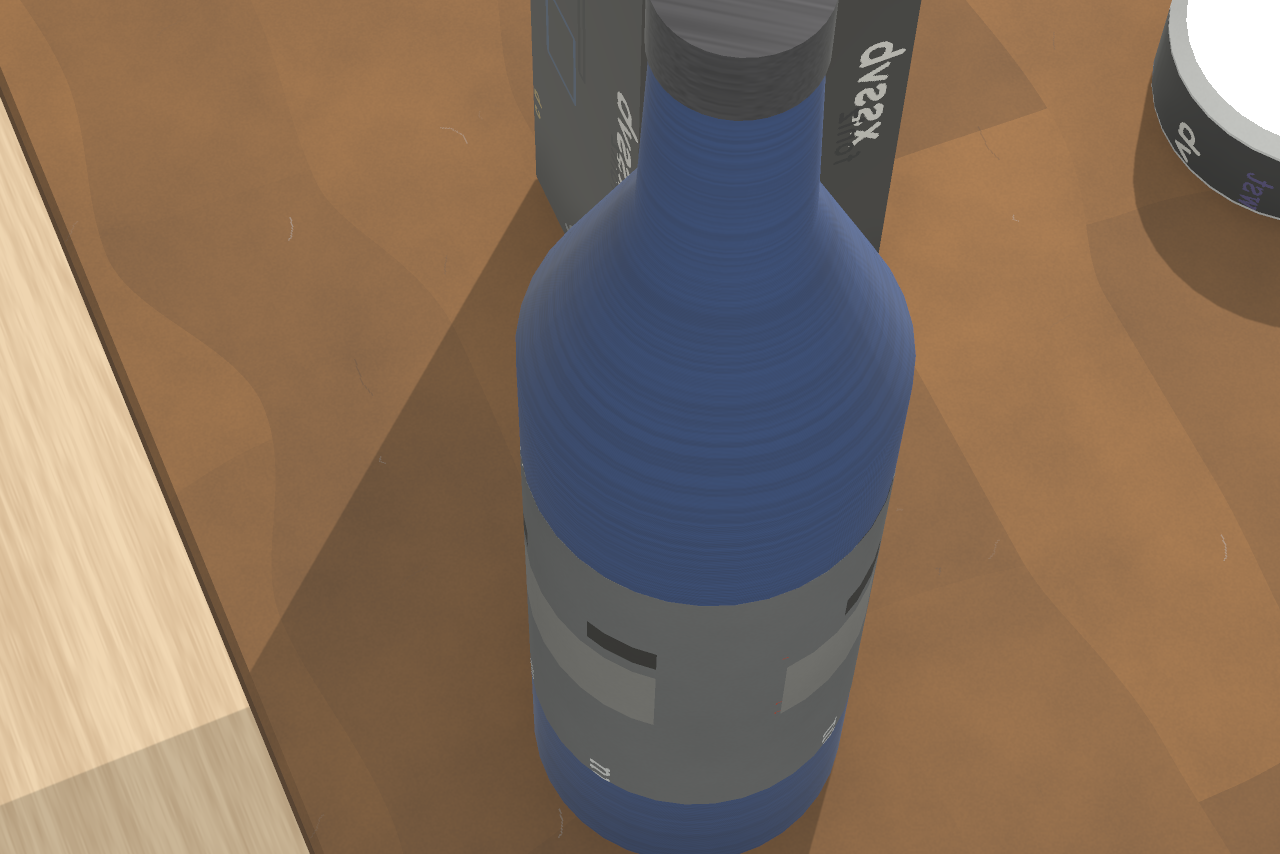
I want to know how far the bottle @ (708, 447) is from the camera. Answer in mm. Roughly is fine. The bottle @ (708, 447) sits about 511 millimetres away.
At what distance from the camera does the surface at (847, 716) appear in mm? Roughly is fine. It's 705 millimetres away.
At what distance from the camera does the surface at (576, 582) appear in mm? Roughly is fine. Around 570 millimetres.
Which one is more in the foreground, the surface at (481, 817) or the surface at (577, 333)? the surface at (577, 333)
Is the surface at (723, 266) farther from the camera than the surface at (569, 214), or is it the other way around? The surface at (569, 214) sits farther back.
